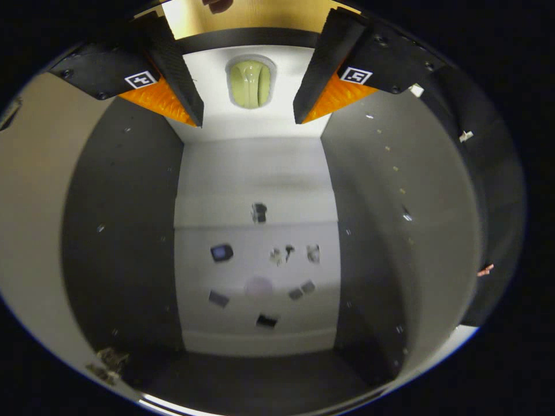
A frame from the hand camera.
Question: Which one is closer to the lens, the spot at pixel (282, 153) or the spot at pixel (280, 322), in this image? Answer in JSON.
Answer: {"result": "spot at pixel (280, 322)"}

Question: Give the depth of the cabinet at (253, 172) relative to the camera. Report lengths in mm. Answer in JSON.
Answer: {"result_mm": 404}

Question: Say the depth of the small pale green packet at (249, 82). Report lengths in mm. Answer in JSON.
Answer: {"result_mm": 215}

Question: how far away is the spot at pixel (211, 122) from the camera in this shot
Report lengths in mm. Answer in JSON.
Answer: {"result_mm": 352}

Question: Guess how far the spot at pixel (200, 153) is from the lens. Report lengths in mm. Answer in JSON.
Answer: {"result_mm": 410}

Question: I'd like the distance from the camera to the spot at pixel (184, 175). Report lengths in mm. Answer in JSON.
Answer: {"result_mm": 392}

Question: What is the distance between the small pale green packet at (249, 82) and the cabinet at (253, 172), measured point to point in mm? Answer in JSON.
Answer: {"result_mm": 225}

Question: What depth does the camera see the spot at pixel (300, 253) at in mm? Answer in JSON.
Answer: {"result_mm": 374}

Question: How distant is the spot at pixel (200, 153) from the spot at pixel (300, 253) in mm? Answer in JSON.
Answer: {"result_mm": 345}

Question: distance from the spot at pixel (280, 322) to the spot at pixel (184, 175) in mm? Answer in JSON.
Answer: {"result_mm": 434}

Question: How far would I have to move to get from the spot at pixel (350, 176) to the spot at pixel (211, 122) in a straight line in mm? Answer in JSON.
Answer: {"result_mm": 311}

